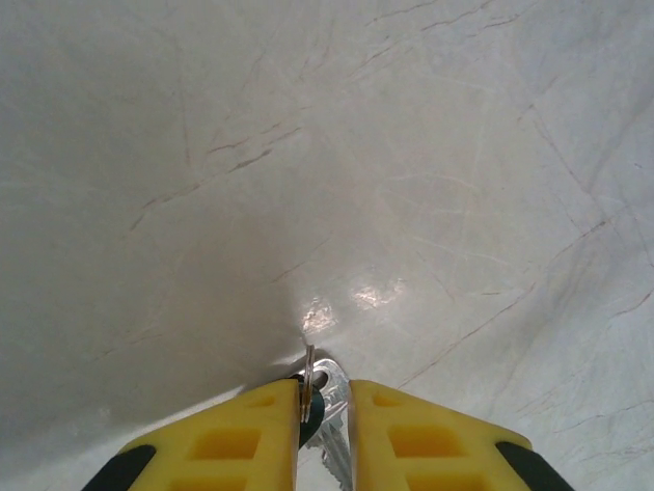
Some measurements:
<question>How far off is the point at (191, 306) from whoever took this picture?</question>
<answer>8.8 cm.</answer>
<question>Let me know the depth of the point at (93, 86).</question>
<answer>7.0 cm.</answer>
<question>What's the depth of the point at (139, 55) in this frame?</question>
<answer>7.1 cm.</answer>
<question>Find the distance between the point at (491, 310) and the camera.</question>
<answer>13.0 cm.</answer>
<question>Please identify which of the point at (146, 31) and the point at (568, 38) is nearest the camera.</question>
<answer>The point at (146, 31).</answer>
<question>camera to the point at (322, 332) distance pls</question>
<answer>10.5 cm.</answer>
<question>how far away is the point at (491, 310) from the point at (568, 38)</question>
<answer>8.1 cm.</answer>
